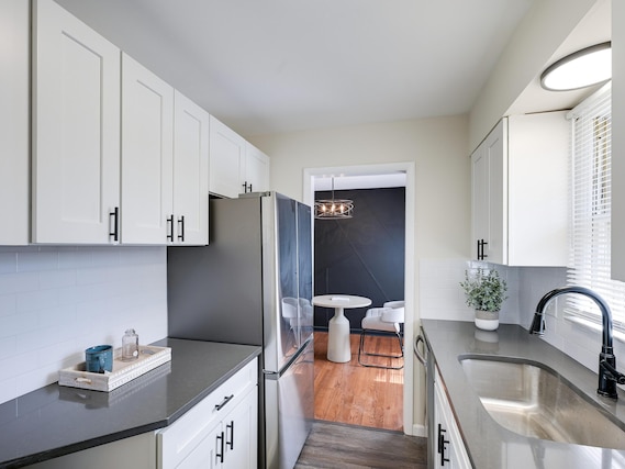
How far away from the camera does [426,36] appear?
1.56m

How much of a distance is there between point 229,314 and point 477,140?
1.96 meters

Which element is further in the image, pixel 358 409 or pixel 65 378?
pixel 358 409

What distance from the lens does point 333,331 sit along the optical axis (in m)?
4.17

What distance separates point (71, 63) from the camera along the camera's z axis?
107 cm

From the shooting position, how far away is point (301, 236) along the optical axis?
2356 mm

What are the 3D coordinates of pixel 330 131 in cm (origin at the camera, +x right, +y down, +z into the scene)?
(15, -87, 277)

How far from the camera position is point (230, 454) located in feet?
5.00

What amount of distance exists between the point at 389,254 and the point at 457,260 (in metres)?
2.81

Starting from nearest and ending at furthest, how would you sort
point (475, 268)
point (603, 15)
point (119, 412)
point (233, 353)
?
point (603, 15)
point (119, 412)
point (233, 353)
point (475, 268)

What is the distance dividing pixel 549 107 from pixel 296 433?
92.8 inches

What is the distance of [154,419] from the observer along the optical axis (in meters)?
1.10

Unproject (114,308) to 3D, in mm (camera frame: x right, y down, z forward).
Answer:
(-1022, 380, 1670)

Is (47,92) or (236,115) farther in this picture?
(236,115)

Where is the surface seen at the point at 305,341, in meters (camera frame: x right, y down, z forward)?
(-0.05, 0.77, 2.38)

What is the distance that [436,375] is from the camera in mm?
1763

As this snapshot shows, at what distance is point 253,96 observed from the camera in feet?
7.14

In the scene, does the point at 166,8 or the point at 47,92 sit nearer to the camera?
the point at 47,92

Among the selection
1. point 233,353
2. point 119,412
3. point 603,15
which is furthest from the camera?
point 233,353

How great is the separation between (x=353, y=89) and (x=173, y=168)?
1221 mm

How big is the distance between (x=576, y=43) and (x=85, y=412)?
2.09 meters

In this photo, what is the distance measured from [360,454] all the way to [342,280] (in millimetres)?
3327

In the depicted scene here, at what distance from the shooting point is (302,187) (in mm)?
2817
